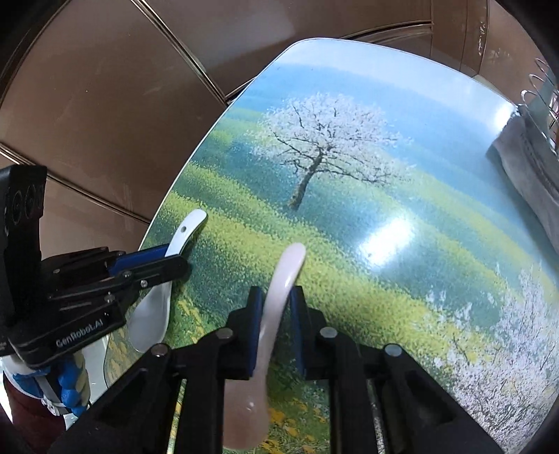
**How far is the pink spoon @ (x=276, y=314) from where the picture was taken?
(A) 5.7cm (B) 11.9cm**
B

**How much depth separates the spot at pixel (x=435, y=260) from the spot at pixel (x=300, y=126)?
(A) 10.4cm (B) 18.6cm (C) 5.8cm (D) 3.3cm**
C

**What's the distance from my viewpoint to the spot at pixel (x=250, y=324)?
(A) 8.4cm (B) 3.9cm**
A

**How far away does the spot at pixel (x=393, y=213) sit from the point where this was shot?
(A) 26.9cm (B) 12.3cm**
B

**Does the spot at pixel (x=237, y=139) lie beyond 8.9cm of the camera?
(A) No (B) Yes**
B

**Guess how far the spot at pixel (x=376, y=125) is from the lens.
(A) 27.2cm (B) 51.8cm (C) 14.2cm**
C

